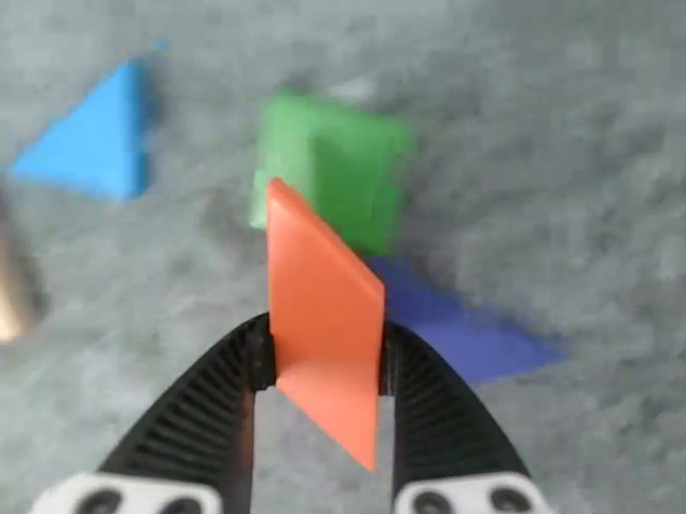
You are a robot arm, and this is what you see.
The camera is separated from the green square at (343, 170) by 0.121 metres.
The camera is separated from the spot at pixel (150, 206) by 0.135 metres.
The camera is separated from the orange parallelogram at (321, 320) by 0.115 metres.
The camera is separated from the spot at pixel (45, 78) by 0.127 metres.
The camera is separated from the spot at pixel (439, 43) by 0.118 metres.
